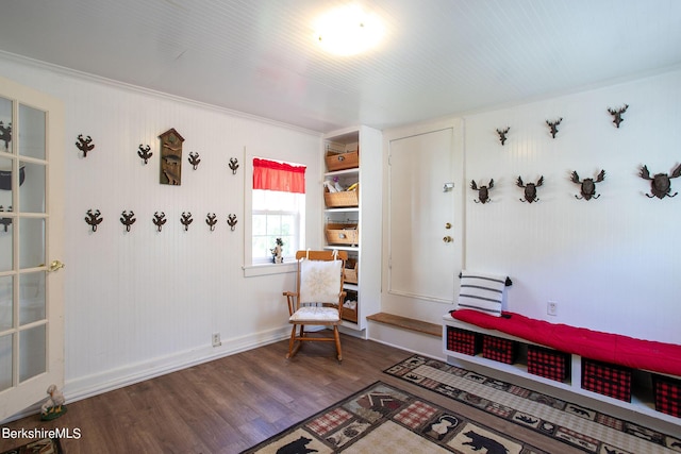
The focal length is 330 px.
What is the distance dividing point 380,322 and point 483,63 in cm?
260

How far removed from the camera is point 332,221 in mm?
4324

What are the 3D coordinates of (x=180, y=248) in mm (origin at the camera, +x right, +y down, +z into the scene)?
(-1435, 191, 2990)

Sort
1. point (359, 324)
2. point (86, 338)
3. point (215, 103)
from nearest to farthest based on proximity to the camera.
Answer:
1. point (86, 338)
2. point (215, 103)
3. point (359, 324)

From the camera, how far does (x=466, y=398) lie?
247 centimetres

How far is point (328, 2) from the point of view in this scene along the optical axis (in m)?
1.66

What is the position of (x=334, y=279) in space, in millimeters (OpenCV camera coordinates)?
(-61, 544, 3480)

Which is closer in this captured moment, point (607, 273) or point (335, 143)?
point (607, 273)

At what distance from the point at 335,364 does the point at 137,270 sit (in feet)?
6.20

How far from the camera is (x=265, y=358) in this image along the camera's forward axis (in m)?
3.20

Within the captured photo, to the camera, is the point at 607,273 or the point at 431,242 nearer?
the point at 607,273

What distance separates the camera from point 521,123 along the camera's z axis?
296 cm

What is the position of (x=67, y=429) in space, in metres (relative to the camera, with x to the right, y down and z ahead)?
(-1.71, 1.27, 2.09)

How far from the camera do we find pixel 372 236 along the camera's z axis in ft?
12.6

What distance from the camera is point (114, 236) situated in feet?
8.62

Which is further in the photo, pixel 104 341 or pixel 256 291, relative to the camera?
pixel 256 291

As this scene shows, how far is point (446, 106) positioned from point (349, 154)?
1180mm

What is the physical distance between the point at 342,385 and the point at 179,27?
2.68 meters

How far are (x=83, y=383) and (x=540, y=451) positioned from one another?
3.08 metres

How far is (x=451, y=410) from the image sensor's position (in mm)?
2305

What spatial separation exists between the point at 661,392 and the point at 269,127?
379 cm

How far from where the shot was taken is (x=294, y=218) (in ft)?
13.0

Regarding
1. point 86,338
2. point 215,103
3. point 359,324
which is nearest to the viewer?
point 86,338
